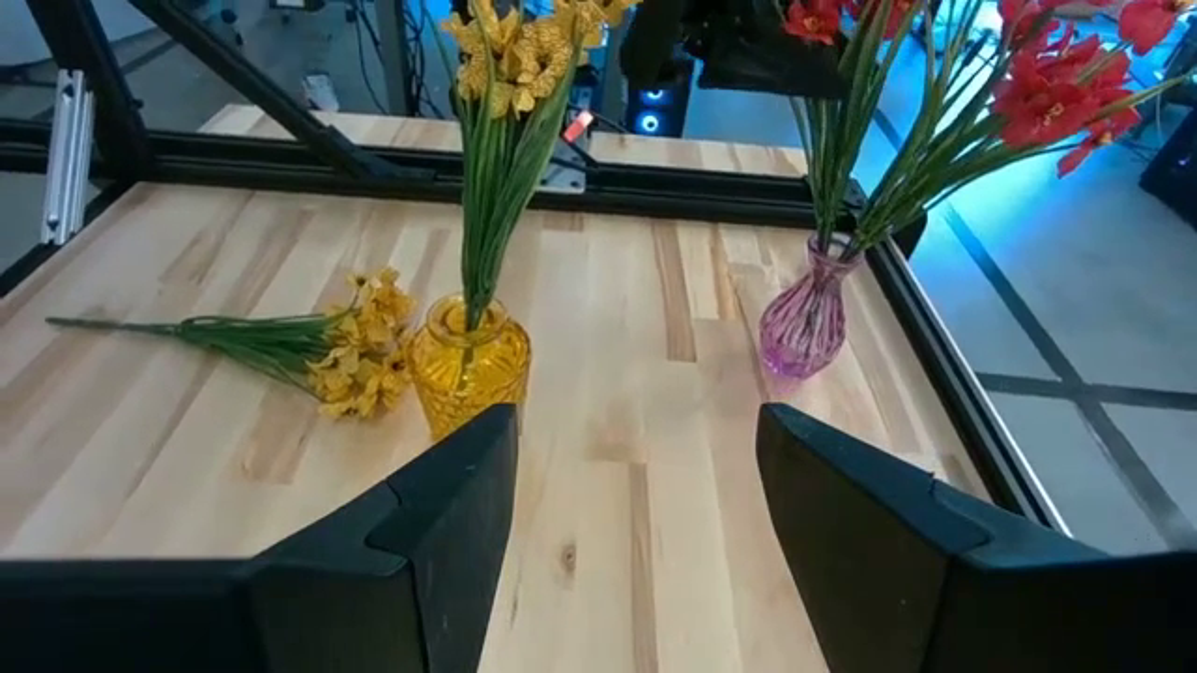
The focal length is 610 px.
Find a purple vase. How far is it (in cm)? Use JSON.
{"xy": [805, 333], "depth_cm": 43.8}
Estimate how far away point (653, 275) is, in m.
0.550
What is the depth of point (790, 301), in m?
0.442
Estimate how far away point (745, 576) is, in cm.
34.7
